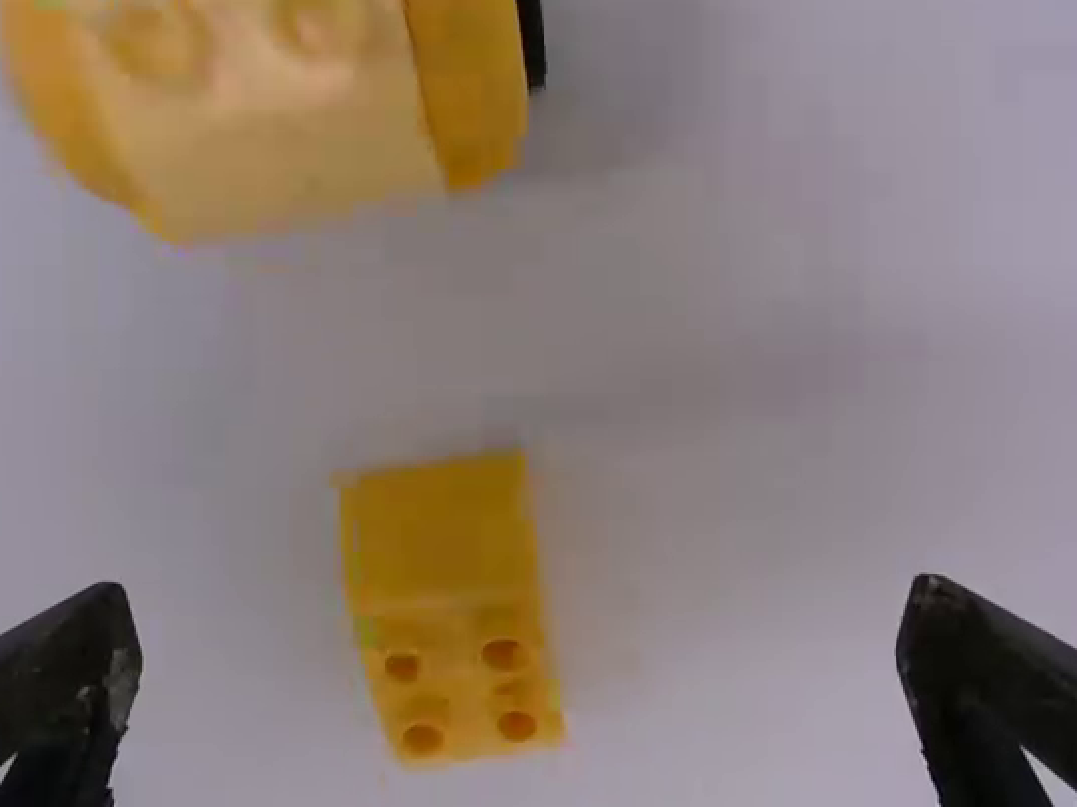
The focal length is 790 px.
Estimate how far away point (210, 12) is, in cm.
7.2
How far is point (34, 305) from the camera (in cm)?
12.3
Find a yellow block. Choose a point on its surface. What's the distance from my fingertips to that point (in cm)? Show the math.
Where the fingertips would meet: at (520, 624), depth ≈ 9.5 cm
Yellow block: at (453, 608), depth ≈ 12.0 cm
Forward = object depth − fingertip depth = 12.0 − 9.5 = 2.5 cm
Right of the fingertips ≈ -1.0 cm
Down from the fingertips ≈ 0.7 cm
Straight-line distance = √(forward² + right² + down²) = √(2.5² + (-1.0)² + 0.7²) = 2.8 cm
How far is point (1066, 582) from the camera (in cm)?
15.4
